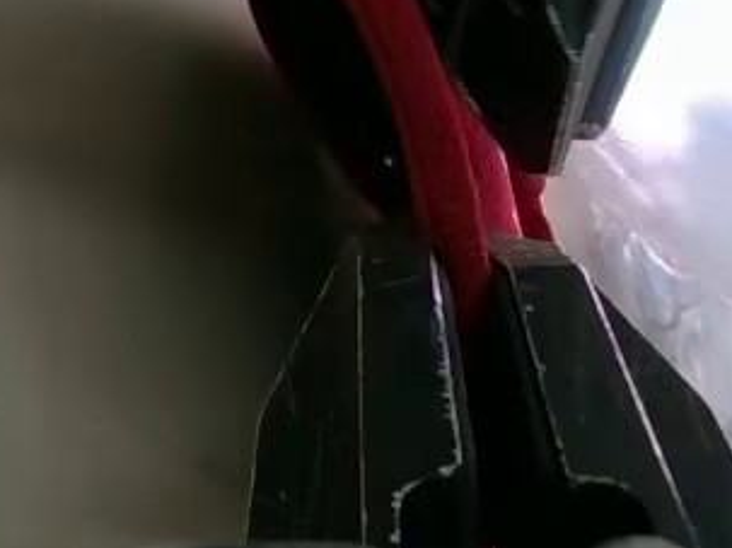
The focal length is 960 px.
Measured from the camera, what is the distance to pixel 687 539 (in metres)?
0.064

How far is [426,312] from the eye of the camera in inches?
2.99

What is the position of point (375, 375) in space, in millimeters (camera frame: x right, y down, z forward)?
(1, 7, 69)

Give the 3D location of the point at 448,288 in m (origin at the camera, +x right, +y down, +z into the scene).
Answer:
(0.007, 0.001, 0.082)

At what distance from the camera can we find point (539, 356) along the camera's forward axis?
0.072m

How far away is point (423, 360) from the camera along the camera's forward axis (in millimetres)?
70

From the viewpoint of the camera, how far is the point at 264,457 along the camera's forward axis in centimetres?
6.8

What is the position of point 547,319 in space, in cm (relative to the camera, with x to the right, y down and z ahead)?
(1.5, 0.4, 7.7)

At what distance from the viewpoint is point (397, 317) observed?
0.247 ft

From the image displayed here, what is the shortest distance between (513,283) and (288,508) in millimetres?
29

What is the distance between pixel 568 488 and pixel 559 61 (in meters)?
0.046

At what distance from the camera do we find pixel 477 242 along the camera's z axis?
0.088 m

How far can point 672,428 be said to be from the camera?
2.70 inches

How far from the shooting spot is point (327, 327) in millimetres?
76
